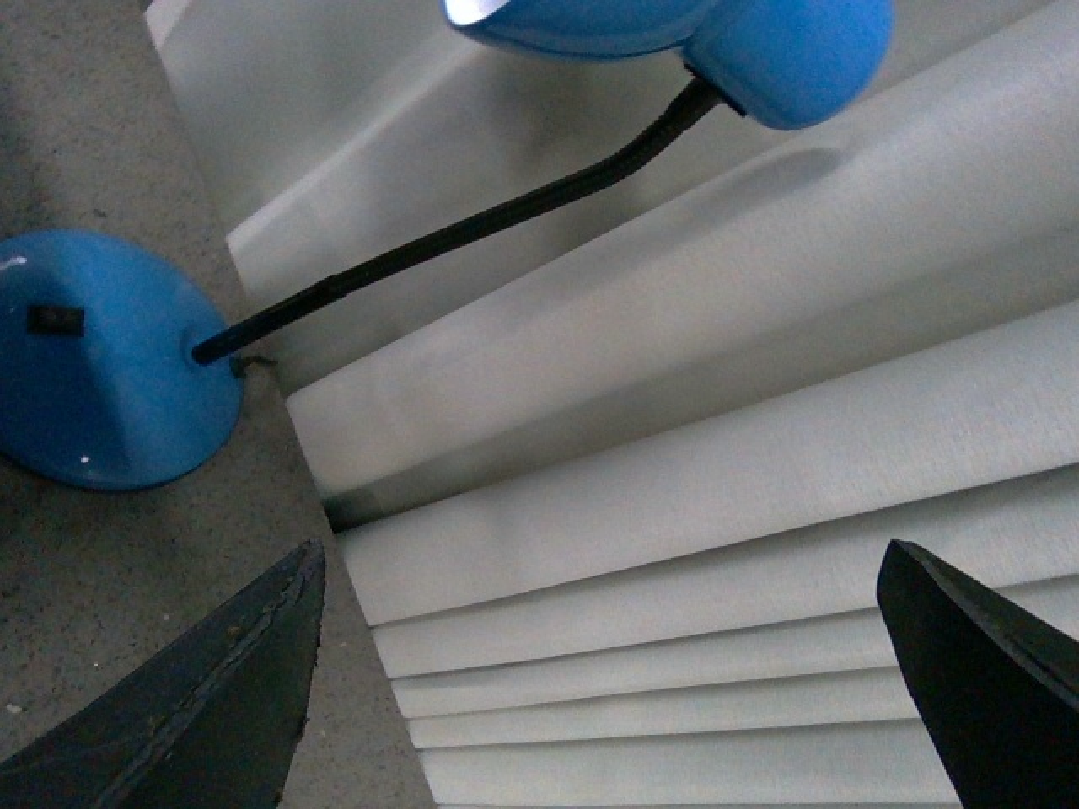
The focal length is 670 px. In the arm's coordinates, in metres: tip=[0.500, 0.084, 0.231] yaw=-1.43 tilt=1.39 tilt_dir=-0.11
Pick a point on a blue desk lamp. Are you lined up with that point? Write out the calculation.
Blue desk lamp: pixel (101, 363)
Spot straight below the gripper: left of the picture
Offset right in the picture: about -0.016 m, ignoring height (the point only appears right of the landing spot because of the viewpoint)
Offset up in the picture: about 0.183 m
Picture right, in the arm's axes = (cos(yaw), sin(yaw)) = (cos(-1.43), sin(-1.43)) = (0.140, -0.990)
Picture up, in the arm's axes = (-sin(yaw), cos(yaw)) = (0.990, 0.140)
Move = offset right * picture right + offset up * picture up = -0.016 * (0.140, -0.990) + 0.183 * (0.990, 0.140) = (0.179, 0.041) m
Goal = tip + move = (0.500, 0.084) + (0.179, 0.041) = (0.679, 0.125) m
Length of the move = sqrt(0.179^2 + 0.041^2) = 0.184 m
Lined up (within 0.02 m)? 0.184 >= 0.02, so no
